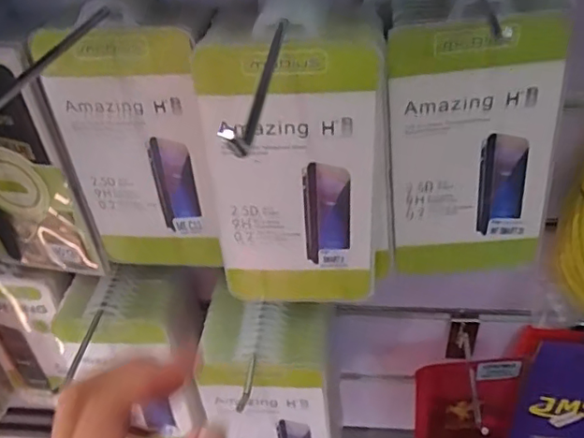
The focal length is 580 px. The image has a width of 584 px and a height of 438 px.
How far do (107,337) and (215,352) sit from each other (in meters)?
0.079

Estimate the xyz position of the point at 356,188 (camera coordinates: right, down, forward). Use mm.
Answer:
(34, -16, 312)

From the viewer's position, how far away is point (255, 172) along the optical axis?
0.310 m

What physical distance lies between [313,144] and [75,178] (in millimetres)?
158

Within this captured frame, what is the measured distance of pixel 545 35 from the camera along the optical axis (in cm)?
28.0

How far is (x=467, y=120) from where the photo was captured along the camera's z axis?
31.0 cm

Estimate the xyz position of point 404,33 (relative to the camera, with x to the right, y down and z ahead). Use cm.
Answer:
(5.5, -9.0, 28.2)

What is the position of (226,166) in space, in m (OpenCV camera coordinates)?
(-0.035, -0.028, 0.309)

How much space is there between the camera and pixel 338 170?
12.06 inches

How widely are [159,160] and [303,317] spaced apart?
14.9cm

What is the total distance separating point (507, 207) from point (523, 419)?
0.291m

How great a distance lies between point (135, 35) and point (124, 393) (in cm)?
17.7

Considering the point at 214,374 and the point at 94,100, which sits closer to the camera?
the point at 94,100

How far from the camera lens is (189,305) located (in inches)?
18.53

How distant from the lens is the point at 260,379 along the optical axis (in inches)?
15.68

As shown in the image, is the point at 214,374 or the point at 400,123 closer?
the point at 400,123

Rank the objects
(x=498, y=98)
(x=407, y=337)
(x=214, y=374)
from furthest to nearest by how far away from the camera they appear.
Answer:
1. (x=407, y=337)
2. (x=214, y=374)
3. (x=498, y=98)

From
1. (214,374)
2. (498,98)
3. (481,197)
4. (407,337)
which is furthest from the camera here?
(407,337)

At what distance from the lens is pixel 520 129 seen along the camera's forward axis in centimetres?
31.1

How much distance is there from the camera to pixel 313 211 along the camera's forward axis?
0.323 metres

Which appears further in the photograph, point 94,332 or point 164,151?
point 94,332

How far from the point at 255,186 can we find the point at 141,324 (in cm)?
17.0

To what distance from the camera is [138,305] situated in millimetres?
433
